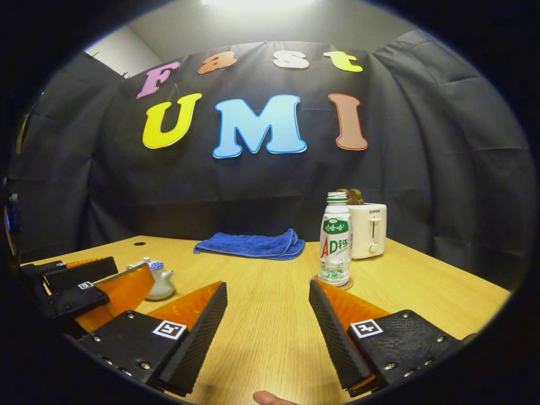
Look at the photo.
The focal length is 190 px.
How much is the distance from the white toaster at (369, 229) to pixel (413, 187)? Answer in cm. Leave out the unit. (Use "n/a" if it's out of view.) 41.5
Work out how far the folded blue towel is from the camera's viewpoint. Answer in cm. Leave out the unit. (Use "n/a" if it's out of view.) 52.8
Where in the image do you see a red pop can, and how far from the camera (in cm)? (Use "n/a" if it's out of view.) n/a
